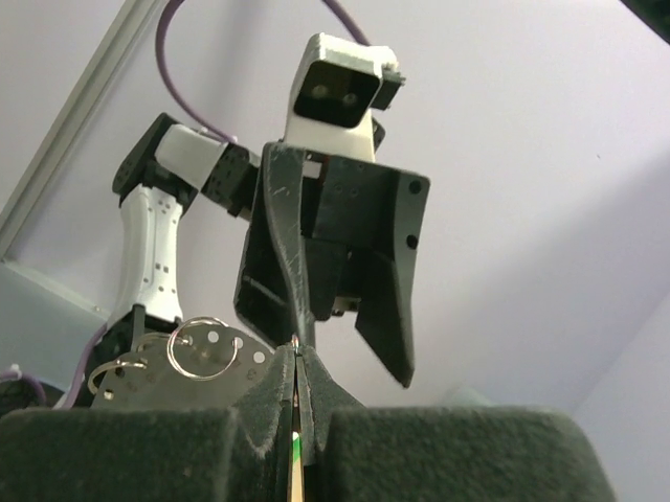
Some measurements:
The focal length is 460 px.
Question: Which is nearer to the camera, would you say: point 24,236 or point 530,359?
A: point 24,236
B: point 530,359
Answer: A

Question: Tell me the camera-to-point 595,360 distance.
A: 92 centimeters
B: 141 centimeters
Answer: A

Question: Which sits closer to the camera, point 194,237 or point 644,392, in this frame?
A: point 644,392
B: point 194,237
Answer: B

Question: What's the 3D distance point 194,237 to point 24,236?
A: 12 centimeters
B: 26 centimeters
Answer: B

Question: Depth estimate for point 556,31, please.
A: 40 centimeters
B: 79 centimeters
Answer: B

